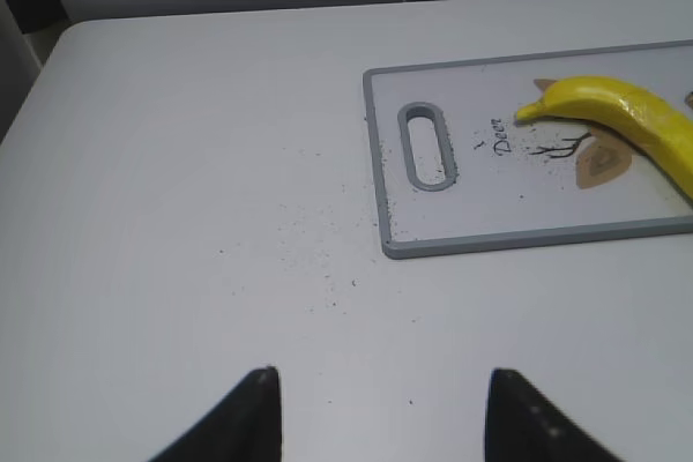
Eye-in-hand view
Q1. how far is the banana located at (612, 103) off the gripper centerline, left or right, in mm? A rough figure will do. Number only. Count right as positive.
A1. 188

Q2. 800mm forward along the gripper axis — would that still leave it short of the banana located at (612, 103)?
A2. no

Q3. Vertical misalignment, gripper frame, to the banana located at (612, 103): how much and which way, in mm? A rough figure will do. Number only. Count up as positive.
A3. 30

